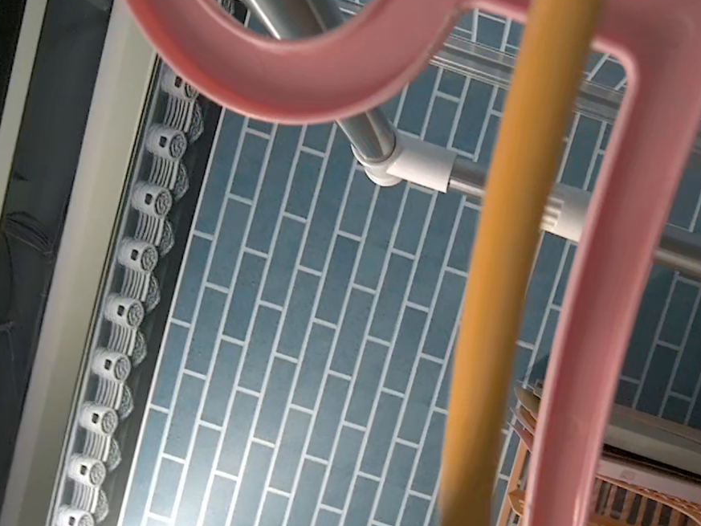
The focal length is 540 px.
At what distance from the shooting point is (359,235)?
789 millimetres

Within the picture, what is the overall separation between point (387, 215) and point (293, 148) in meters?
0.159

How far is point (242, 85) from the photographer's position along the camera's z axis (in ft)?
0.427

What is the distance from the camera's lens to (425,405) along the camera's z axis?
778 mm

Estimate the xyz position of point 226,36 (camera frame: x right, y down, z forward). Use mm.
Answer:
(-25, -46, 128)

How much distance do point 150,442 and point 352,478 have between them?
304mm

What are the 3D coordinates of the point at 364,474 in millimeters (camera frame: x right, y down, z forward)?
(28, 294, 798)

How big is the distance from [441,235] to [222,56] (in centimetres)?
65.9

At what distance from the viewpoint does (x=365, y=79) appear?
0.408ft

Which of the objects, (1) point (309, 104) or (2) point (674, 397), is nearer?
(1) point (309, 104)

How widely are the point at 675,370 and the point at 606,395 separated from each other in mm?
754

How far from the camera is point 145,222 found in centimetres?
84.5

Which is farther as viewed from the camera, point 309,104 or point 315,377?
point 315,377

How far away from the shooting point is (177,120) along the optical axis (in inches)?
32.71

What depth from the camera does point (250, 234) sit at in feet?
2.687

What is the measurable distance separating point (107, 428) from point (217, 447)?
16.4cm

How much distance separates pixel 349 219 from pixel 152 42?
664 mm

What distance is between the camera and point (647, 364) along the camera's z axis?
713 millimetres

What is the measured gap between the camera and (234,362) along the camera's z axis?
2.720 feet

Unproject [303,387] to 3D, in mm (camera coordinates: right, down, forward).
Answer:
(-61, 172, 811)
